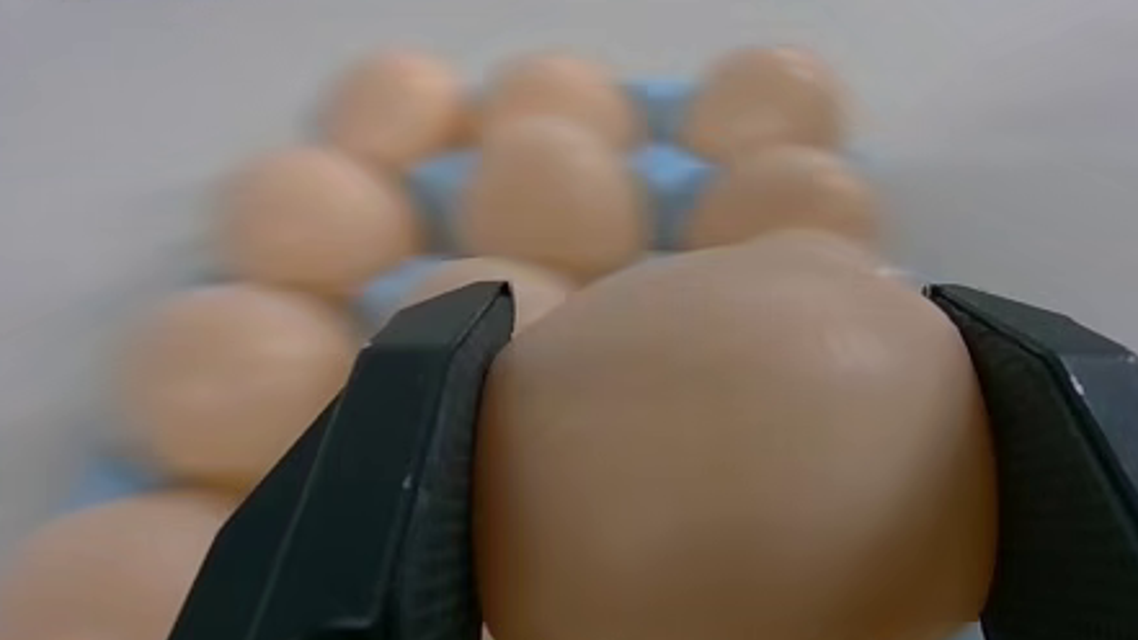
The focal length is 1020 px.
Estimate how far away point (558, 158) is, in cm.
22.5
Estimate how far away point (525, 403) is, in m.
0.084
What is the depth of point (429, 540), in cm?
6.8
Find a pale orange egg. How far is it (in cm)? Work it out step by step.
Location: (398, 109)
Opposite edges: (328, 139), (463, 81)
Span in pixels = sqrt((463 - 328)^2 + (139 - 81)^2) = 147 px
Actual span: about 3.9 cm
Distance = focal length * actual span / span in pixels = 1020 * 3.9 / 147 = 27.1 cm
